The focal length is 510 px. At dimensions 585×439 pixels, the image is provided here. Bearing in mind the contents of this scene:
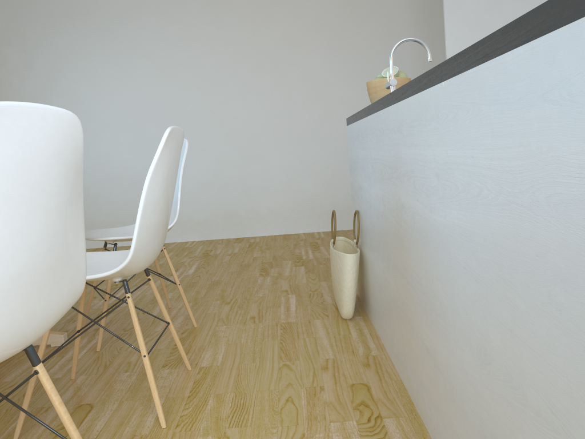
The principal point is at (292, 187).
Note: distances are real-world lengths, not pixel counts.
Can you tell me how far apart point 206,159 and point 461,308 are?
13.4 feet

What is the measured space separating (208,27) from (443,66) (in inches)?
164

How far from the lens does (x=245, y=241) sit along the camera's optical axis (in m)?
4.72

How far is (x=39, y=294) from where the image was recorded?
3.08ft

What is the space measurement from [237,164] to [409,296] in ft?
11.8

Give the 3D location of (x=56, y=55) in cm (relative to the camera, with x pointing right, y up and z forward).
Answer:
(-225, 126, 483)

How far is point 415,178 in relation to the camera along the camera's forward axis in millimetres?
1326

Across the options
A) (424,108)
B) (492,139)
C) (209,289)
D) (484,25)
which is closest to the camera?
(492,139)

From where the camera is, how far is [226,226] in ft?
16.3

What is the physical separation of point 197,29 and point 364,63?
1.63 m

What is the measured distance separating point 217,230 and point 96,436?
3.50 m

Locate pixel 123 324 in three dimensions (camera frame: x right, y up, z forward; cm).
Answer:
(-84, -68, 251)

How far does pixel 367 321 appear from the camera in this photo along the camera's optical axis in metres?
2.30

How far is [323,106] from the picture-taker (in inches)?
193

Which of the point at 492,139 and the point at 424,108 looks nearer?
the point at 492,139

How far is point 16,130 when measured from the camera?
2.68 feet

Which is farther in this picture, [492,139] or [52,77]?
[52,77]

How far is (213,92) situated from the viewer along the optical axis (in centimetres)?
488

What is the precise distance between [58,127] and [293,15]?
425 cm

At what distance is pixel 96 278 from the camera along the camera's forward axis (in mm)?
1472

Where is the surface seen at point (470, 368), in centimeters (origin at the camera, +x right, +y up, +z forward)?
(35, -36, 100)

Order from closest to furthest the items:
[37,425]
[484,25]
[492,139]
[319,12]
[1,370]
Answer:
[492,139]
[37,425]
[1,370]
[484,25]
[319,12]

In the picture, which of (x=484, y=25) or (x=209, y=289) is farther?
(x=484, y=25)
